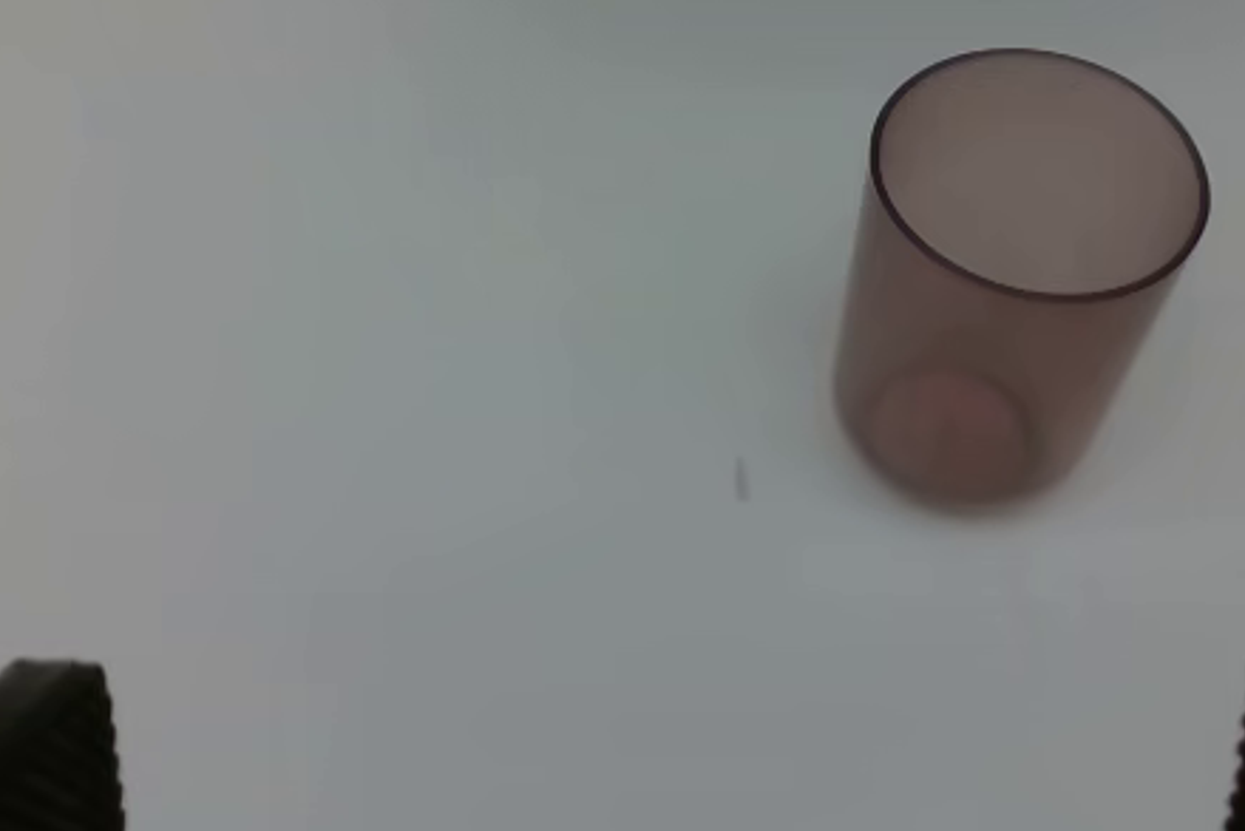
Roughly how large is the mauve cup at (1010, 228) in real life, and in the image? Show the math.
Physical size ~ 10.3 cm
Edges: (881, 468), (1097, 69)
Size in pixels = sqrt((1097 - 881)**2 + (468 - 69)**2) = 454 px
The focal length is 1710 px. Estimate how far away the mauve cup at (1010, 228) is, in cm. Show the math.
Distance = focal length * physical size / size in pixels = 1710 * 10.3 / 454 = 38.8 cm
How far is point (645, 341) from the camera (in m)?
0.438
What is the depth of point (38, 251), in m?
0.446
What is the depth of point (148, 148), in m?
0.470
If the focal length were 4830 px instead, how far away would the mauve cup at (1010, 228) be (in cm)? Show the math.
Distance = focal length * physical size / size in pixels = 4830 * 10.3 / 454 = 109.6 cm
